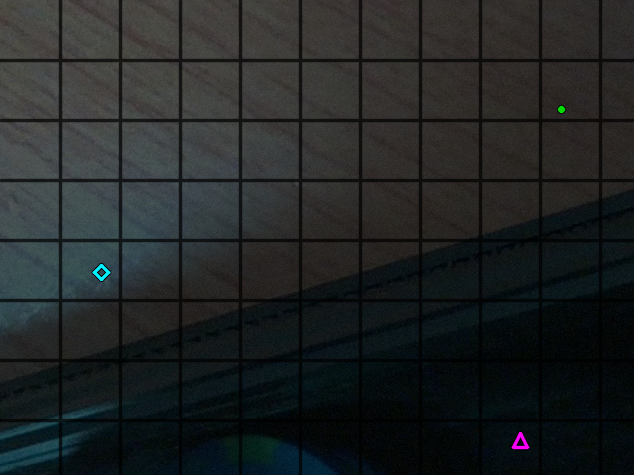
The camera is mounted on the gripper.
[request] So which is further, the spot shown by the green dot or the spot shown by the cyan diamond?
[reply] the spot shown by the cyan diamond
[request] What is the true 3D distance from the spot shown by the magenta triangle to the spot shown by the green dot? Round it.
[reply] ~5 cm
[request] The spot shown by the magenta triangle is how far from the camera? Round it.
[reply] ~10 cm
